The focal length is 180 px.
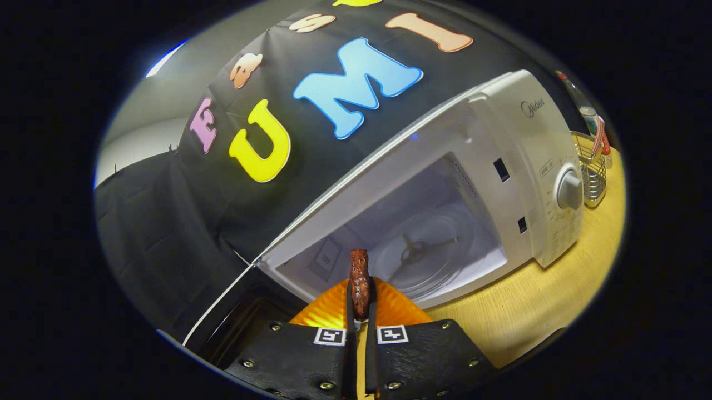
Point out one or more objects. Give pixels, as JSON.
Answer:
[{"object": "wire basket", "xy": [592, 169]}, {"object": "light wooden table", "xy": [556, 294]}, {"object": "clear glass turntable", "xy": [428, 250]}, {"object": "white microwave", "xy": [517, 139]}]

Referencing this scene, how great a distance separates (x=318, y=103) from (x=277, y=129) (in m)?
0.186

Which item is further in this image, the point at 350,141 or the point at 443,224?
the point at 350,141

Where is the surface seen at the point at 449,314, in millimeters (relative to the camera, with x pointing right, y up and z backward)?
(120, -167, -184)

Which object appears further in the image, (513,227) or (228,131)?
(228,131)

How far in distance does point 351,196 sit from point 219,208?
906 mm

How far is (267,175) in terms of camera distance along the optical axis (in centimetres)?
62.0

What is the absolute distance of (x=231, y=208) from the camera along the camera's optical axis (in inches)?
27.75

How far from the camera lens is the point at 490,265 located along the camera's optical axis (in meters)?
0.170

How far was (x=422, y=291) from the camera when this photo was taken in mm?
218

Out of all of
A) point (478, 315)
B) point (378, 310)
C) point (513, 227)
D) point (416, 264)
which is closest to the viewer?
point (378, 310)

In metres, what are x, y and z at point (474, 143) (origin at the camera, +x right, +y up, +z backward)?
(0.080, 0.052, -0.103)

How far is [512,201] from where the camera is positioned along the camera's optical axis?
0.115m

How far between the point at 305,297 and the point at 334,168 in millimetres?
438

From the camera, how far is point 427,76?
0.343 m

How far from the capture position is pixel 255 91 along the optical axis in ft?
1.642

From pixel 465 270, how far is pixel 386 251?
7.28 inches

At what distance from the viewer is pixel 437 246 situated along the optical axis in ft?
0.897
